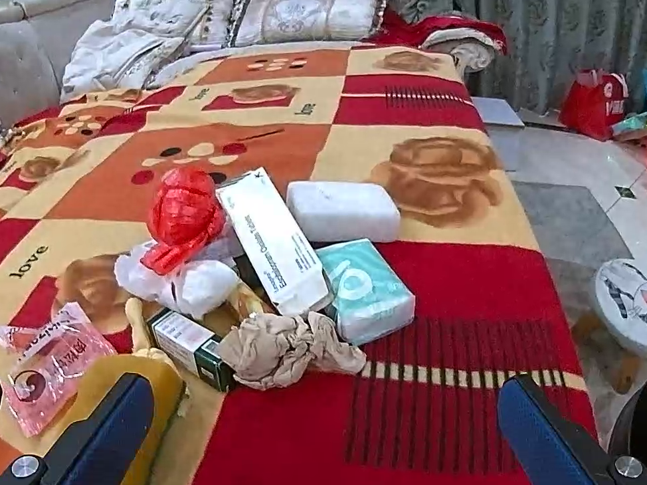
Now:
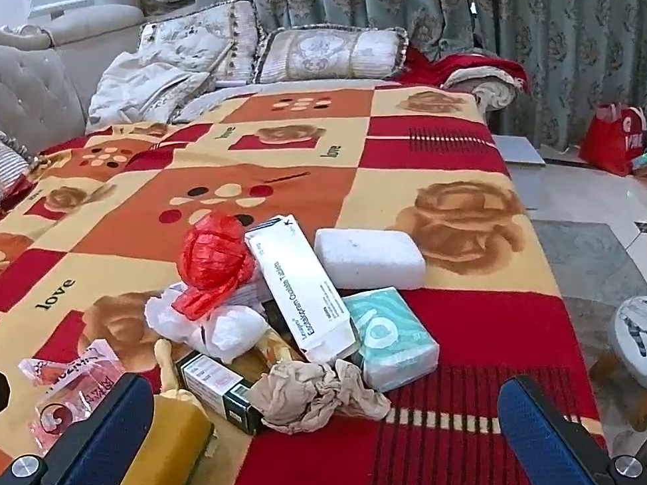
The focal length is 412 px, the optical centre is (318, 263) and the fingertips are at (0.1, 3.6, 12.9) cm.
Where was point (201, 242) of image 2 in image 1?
[170, 196]
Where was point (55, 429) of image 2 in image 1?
[29, 397]
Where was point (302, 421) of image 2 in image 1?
[274, 376]
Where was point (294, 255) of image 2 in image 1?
[265, 207]
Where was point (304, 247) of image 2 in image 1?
[275, 199]
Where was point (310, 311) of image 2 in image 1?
[282, 263]
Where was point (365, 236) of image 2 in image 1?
[338, 189]
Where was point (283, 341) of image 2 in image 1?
[255, 295]
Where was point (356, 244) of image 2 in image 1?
[328, 195]
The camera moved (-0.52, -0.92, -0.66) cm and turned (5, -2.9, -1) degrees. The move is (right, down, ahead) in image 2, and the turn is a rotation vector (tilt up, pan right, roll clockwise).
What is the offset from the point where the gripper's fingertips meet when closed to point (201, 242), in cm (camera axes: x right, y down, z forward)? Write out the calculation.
Same point in image 1: (170, 196)
Lens distortion: too large to triangulate
Depth by eye ≈ 30.2 cm
Right of the camera ≈ -8.8 cm
Down from the camera ≈ -1.6 cm
Offset = (right, down, depth) - fingertips = (-8.8, -1.6, 30.2) - (0.1, 3.6, 12.9) = (-8.9, -5.2, 17.3) cm
Would closing now pinch that exact spot? no
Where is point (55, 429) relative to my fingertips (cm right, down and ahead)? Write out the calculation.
Same point in image 1: (29, 397)
Lens distortion: too large to triangulate
Depth by eye ≈ 22.8 cm
Right of the camera ≈ -18.5 cm
Down from the camera ≈ 11.7 cm
Offset = (right, down, depth) - fingertips = (-18.5, 11.7, 22.8) - (0.1, 3.6, 12.9) = (-18.6, 8.1, 9.9) cm
Would closing now pinch that exact spot? no
